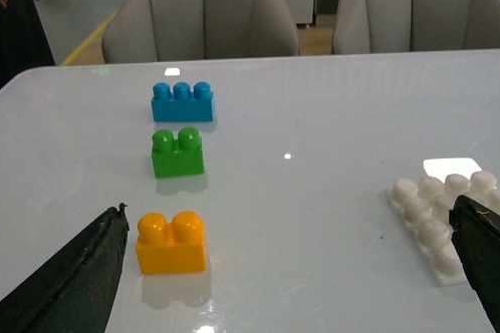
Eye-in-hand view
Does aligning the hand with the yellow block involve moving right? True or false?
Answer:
False.
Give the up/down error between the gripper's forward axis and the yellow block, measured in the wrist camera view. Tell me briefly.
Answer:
Target offset 0.215 metres down.
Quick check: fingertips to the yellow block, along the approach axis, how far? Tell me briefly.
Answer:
0.183 metres along the approach axis.
